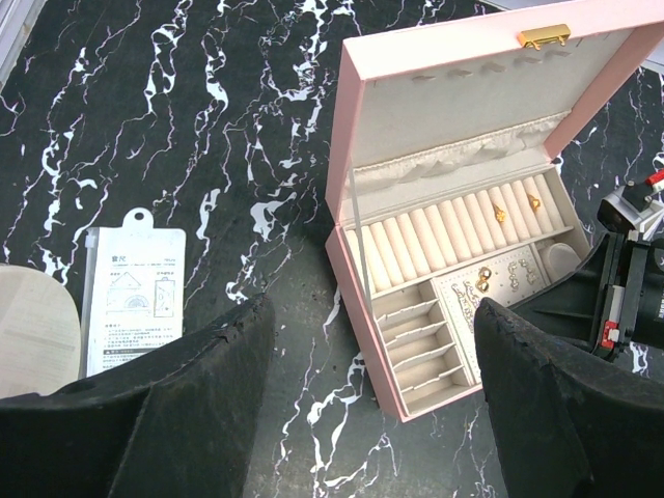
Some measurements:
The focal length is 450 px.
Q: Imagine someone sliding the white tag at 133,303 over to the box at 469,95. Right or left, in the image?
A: Right
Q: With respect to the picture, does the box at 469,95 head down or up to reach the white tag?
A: Down
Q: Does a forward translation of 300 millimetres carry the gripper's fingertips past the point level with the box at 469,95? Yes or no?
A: Yes
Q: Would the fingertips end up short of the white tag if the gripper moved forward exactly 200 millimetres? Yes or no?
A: No
